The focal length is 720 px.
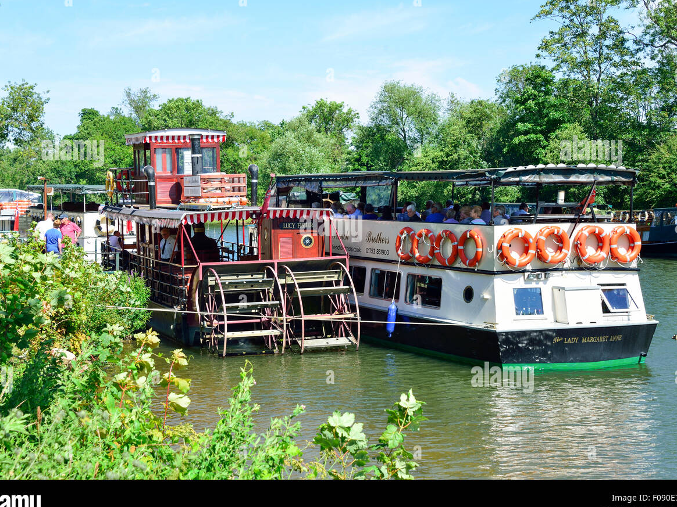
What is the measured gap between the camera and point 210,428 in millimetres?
12672

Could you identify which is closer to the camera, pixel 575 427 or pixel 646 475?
pixel 646 475

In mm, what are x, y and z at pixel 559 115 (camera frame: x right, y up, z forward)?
(15328, 9575, 50039)

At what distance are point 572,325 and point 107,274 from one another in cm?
1231

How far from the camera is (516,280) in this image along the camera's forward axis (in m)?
16.6

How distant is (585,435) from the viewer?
1293 cm

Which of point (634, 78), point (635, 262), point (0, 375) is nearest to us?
point (0, 375)

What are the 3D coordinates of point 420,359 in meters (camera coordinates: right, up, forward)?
(2.16, -2.77, 18.84)

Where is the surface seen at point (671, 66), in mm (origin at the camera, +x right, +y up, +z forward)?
(23182, 13041, 50247)

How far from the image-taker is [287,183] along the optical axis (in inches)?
1041

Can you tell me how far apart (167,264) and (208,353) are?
10.1 ft

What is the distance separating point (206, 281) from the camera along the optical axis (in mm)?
18730

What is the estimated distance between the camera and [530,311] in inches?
656

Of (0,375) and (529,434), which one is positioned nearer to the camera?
(0,375)

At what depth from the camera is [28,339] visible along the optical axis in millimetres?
7789

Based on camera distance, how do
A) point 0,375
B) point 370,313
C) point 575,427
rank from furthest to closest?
point 370,313 > point 575,427 > point 0,375

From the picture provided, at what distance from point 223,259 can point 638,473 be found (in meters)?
16.3

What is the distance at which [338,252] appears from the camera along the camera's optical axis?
2306 cm

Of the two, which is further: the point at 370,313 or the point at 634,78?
the point at 634,78

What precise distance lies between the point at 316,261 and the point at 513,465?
948cm

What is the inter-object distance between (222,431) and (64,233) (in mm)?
17238

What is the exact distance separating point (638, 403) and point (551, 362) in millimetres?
2334

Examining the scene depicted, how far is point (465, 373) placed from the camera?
17.1 meters
